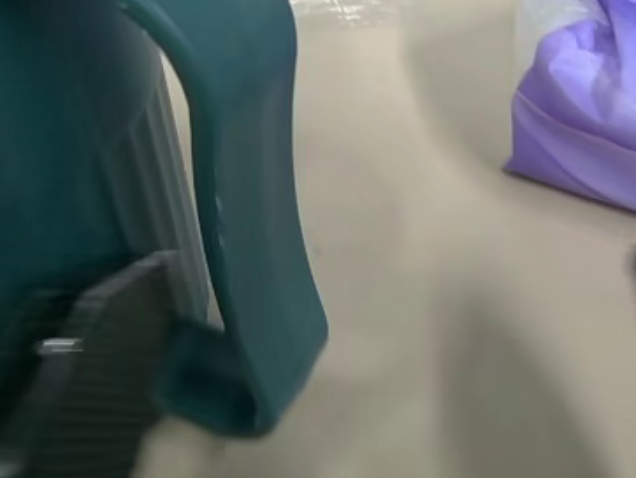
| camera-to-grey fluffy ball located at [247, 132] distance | not found |
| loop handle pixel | [206, 143] |
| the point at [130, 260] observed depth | 9.0 cm |
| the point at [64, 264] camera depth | 8.5 cm |
